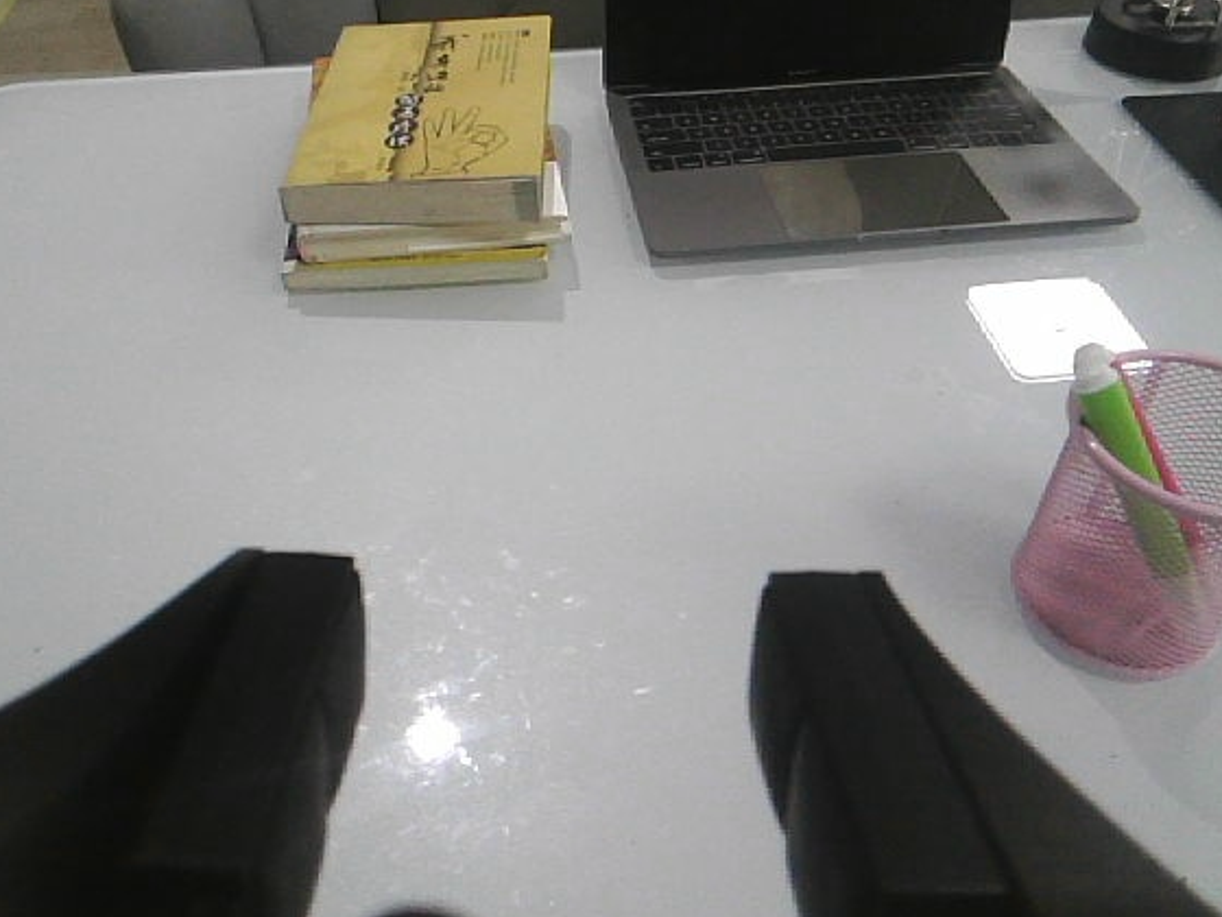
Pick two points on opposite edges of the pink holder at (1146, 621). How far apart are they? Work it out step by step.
Real size ~ 12.5 cm
Opposite edges: (1104, 664), (1208, 358)
Size in the image = sqrt((1208 - 1104)**2 + (664 - 358)**2) = 323 px
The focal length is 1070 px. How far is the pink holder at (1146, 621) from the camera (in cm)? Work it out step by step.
Distance from the camera = focal length * real size / size in the image = 1070 * 12.5 / 323 = 41.4 cm
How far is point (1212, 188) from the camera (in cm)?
68.6
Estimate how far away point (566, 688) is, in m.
0.422
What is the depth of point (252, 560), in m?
0.113
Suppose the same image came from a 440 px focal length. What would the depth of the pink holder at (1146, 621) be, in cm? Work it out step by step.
Distance from the camera = focal length * real size / size in the image = 440 * 12.5 / 323 = 17.0 cm
